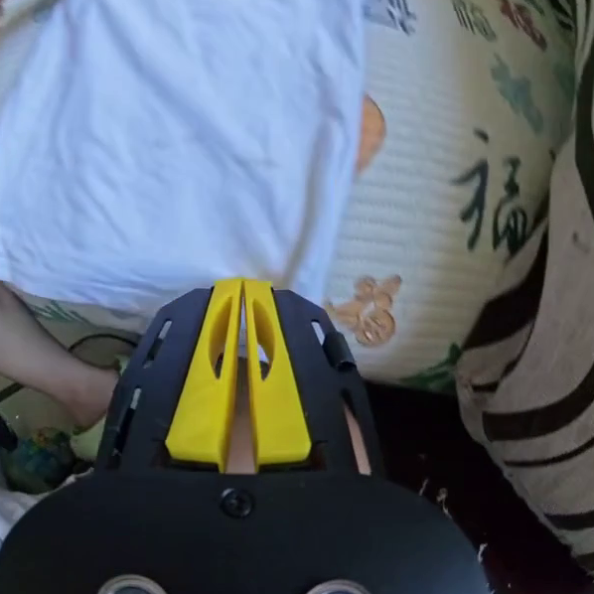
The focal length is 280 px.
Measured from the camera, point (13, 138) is 13.3 centimetres away.
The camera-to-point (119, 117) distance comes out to 14.4 centimetres.
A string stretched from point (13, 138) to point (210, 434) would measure 28.7 centimetres.
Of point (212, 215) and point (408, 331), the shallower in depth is point (212, 215).
